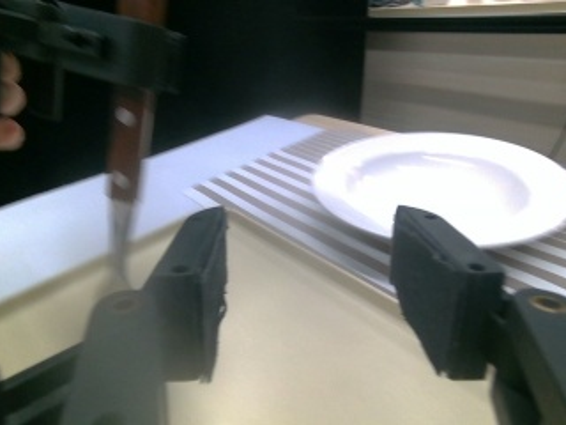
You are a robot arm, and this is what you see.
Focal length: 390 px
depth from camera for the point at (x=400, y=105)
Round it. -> about 159 centimeters
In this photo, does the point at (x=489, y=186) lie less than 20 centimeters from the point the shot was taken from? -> no
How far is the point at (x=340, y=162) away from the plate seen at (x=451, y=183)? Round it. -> about 11 centimeters
